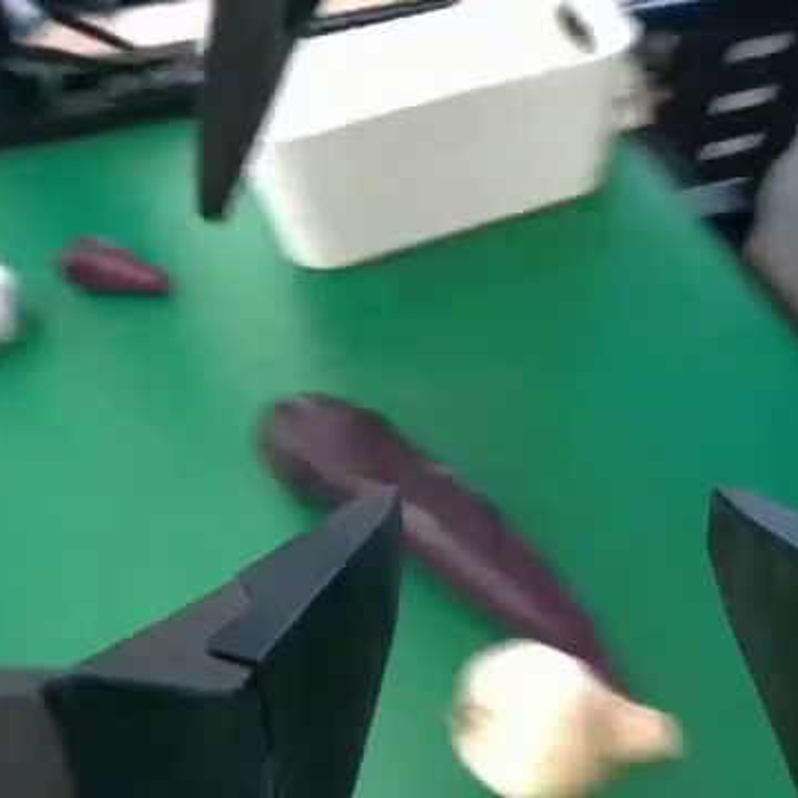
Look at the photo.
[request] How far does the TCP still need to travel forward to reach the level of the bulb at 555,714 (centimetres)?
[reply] 5.9 centimetres
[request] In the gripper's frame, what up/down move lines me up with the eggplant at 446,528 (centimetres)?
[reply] 6.6 centimetres down
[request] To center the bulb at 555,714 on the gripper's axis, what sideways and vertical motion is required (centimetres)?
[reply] 0.7 centimetres right; 9.1 centimetres down
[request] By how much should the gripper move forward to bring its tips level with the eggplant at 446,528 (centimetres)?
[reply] 11.7 centimetres
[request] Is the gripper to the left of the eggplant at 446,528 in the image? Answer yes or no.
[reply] no
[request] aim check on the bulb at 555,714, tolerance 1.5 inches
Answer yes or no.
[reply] no
